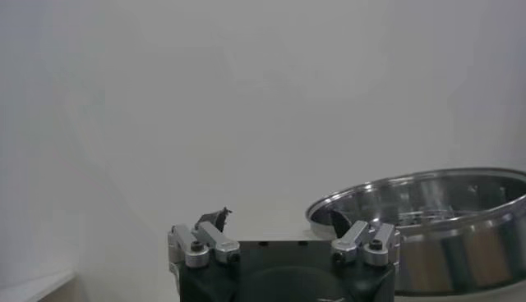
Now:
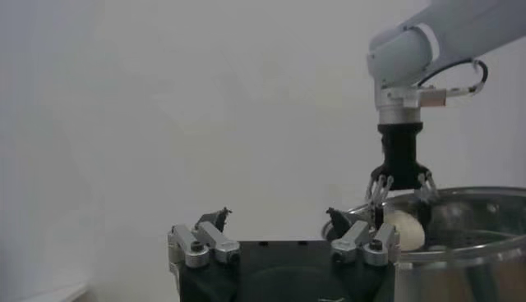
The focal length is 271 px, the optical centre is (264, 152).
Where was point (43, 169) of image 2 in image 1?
[28, 155]
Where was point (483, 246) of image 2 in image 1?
[457, 218]
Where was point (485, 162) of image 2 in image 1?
[469, 148]
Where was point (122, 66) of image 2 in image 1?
[108, 50]
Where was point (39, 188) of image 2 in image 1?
[25, 175]
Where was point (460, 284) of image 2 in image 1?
[436, 255]
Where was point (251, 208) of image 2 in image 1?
[240, 194]
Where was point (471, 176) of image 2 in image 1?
[455, 161]
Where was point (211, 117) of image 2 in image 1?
[200, 103]
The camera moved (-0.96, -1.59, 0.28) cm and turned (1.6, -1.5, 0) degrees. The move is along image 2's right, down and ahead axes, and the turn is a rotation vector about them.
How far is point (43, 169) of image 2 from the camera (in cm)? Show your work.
In image 1: (28, 155)
Lens distortion: small
Without the rotation = (28, 155) rotated by (-1.6, 1.5, 0) degrees = (40, 162)
Shift in y = 162 − 169 = -7 px, too small to triangulate
Depth by eye ≈ 67.5 cm
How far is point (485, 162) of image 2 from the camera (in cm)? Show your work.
In image 1: (469, 148)
Lens distortion: small
Without the rotation = (469, 148) rotated by (-1.6, 1.5, 0) degrees = (480, 156)
Shift in y = 156 − 162 = -6 px, too small to triangulate
Depth by eye ≈ 67.1 cm
